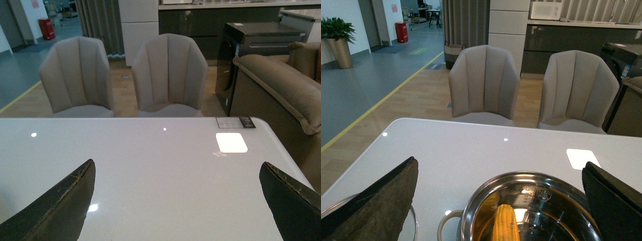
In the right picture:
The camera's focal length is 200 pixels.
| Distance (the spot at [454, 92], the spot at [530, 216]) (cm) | 109.6 |
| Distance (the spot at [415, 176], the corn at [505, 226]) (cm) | 29.8 |
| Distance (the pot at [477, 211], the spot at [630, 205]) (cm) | 29.1 |
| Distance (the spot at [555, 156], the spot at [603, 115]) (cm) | 83.7 |
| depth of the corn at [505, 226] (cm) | 34.2 |
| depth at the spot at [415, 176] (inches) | 3.8 |
